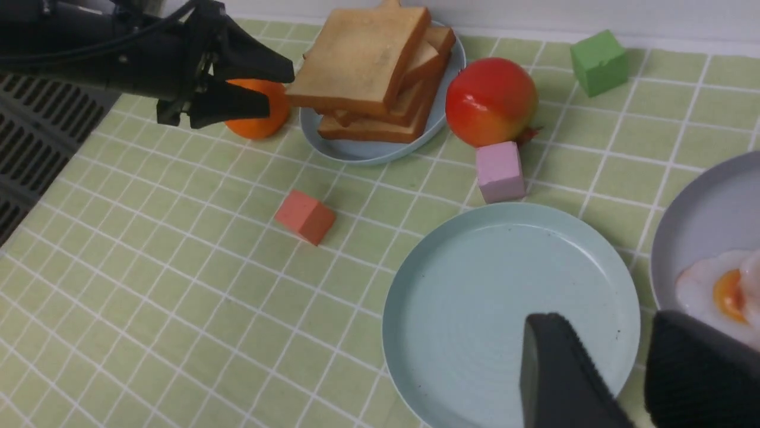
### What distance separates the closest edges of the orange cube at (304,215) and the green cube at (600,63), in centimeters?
24.8

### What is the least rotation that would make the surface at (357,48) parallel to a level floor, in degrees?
1

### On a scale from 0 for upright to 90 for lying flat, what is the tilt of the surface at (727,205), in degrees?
84

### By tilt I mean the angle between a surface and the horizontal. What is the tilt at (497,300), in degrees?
1

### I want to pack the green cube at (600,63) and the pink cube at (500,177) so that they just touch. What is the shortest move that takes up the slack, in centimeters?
8.3

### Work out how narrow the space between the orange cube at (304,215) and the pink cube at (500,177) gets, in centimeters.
14.6

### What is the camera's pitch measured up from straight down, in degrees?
39

